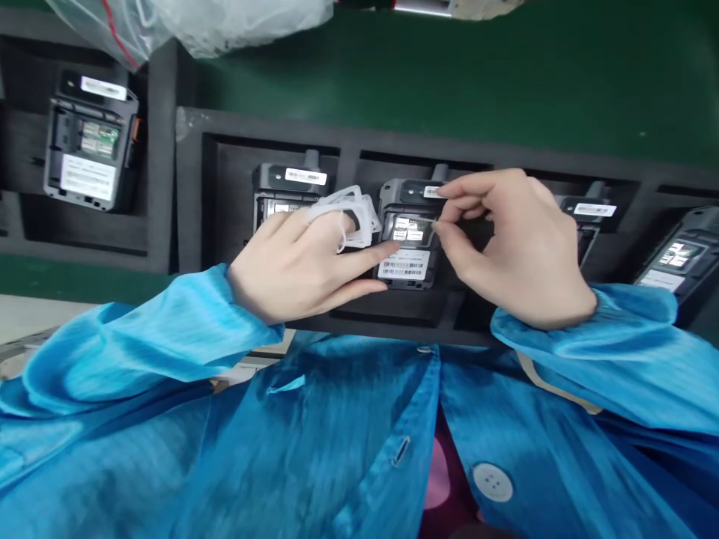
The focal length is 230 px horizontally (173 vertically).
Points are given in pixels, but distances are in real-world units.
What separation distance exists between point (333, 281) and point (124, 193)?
0.199 meters

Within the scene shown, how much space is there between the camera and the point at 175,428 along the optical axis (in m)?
0.148

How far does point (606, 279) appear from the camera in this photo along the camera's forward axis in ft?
0.832

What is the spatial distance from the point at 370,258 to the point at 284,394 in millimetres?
163

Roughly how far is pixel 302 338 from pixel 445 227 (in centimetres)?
29.4

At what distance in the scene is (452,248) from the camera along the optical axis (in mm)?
175

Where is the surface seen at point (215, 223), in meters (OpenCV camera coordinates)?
(-0.130, -0.055, 0.201)

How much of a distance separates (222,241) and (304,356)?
181mm

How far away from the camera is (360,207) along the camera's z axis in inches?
5.33

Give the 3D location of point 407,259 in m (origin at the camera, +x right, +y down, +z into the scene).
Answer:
(0.041, -0.012, 0.212)

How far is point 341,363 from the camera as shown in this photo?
0.793 ft

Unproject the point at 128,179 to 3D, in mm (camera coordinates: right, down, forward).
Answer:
(-186, -96, 173)

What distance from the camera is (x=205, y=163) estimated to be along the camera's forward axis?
0.173 metres

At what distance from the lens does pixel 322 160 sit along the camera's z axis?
188mm

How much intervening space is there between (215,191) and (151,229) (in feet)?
0.218

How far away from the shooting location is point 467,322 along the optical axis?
0.225 meters

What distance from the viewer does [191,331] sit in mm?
138
